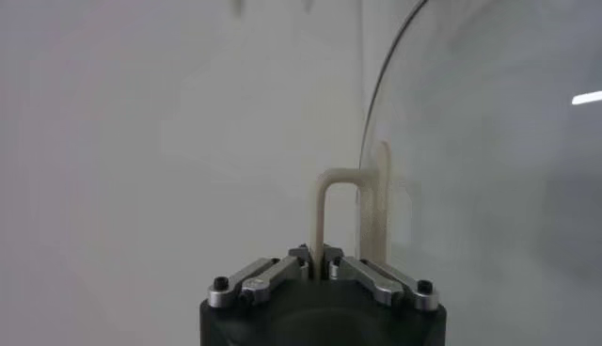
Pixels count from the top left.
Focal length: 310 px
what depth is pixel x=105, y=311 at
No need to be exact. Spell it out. Twenty-two inches.
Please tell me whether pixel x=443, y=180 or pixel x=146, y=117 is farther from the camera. Pixel x=146, y=117.
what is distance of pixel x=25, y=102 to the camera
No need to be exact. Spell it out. Twenty-one inches.
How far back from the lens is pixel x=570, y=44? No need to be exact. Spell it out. Seven inches.
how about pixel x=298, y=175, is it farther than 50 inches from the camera No.
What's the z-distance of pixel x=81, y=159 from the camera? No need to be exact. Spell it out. Twenty-one inches.
